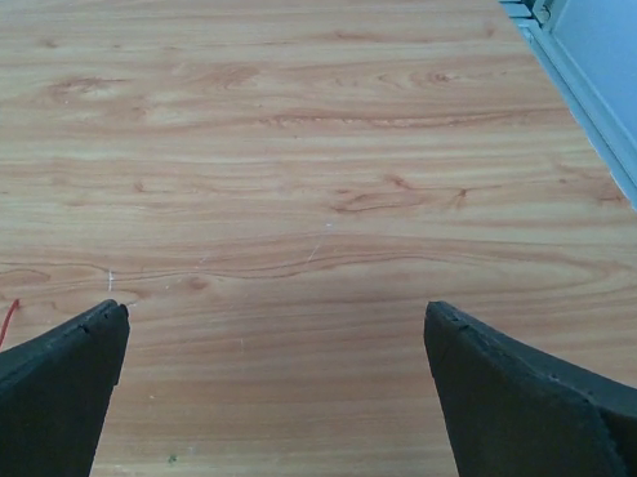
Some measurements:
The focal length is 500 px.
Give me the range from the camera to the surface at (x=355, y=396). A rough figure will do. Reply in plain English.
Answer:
Roughly 9 inches.
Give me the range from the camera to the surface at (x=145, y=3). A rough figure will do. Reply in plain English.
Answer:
Roughly 18 inches.
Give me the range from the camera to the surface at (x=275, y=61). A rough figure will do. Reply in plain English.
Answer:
Roughly 16 inches.
